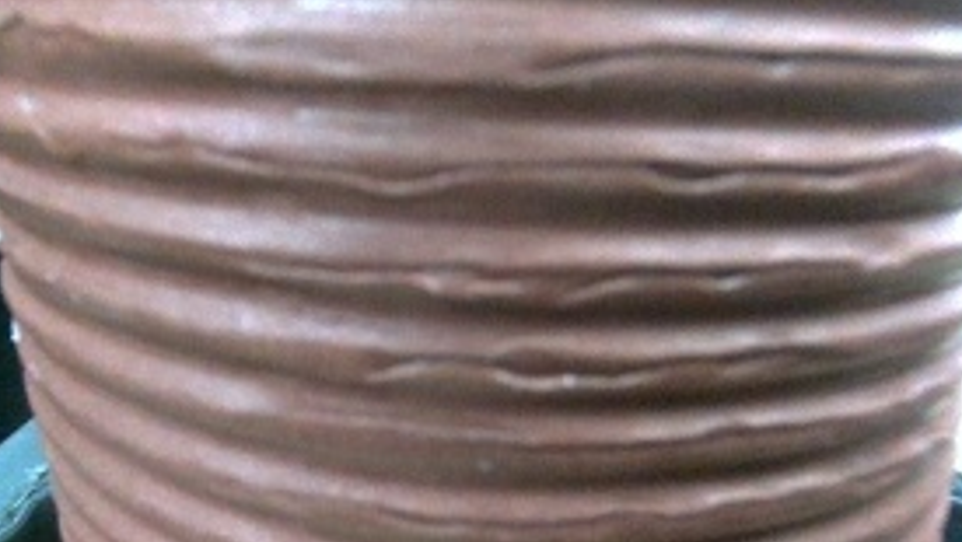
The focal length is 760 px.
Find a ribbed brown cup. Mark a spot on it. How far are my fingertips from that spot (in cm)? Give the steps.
Where the fingertips would meet: pixel (470, 424), depth ≈ 11.2 cm
Ribbed brown cup: pixel (494, 396), depth ≈ 4.4 cm
Ahead = object depth - fingertip depth = 4.4 - 11.2 = -6.8 cm
Right of the fingertips ≈ -0.4 cm
Down from the fingertips ≈ -0.6 cm
Straight-line distance = √(ahead² + right² + down²) = √((-6.8)² + (-0.4)² + (-0.6)²) = 6.8 cm
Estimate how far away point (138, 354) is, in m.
0.049
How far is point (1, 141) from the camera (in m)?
0.051
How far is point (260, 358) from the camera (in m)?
0.045
